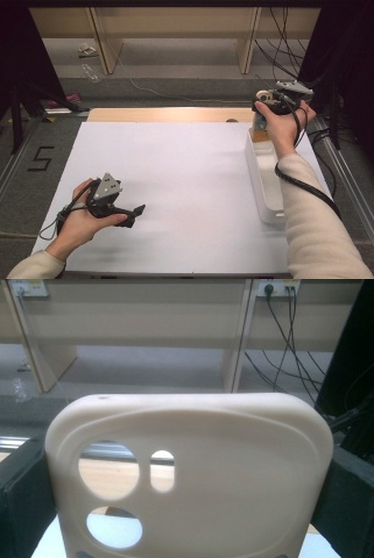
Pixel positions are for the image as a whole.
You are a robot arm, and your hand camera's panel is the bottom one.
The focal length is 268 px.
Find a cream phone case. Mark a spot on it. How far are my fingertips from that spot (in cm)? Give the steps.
Where the fingertips would meet: pixel (171, 442), depth ≈ 11.2 cm
Cream phone case: pixel (234, 457), depth ≈ 7.2 cm
Forward = object depth - fingertip depth = 7.2 - 11.2 = -4.0 cm
Right of the fingertips ≈ 1.4 cm
Down from the fingertips ≈ 0.2 cm
Total distance = √(forward² + right² + down²) = √((-4.0)² + 1.4² + 0.2²) = 4.2 cm
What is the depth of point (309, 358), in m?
1.708
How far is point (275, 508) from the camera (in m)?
0.077
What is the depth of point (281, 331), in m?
1.280
